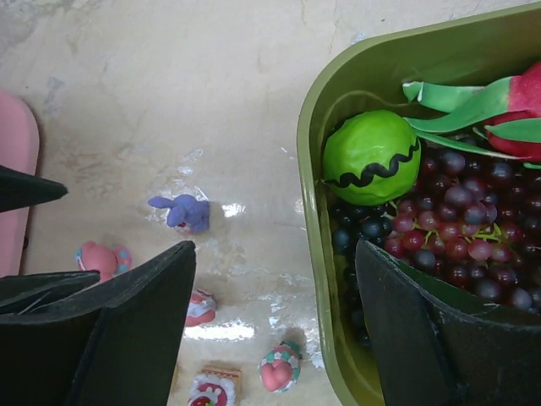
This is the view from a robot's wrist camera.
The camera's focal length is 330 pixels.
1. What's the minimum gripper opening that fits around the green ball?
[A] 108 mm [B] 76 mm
B
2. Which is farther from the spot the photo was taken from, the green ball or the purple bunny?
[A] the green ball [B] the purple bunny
B
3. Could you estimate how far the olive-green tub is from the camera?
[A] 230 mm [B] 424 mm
A
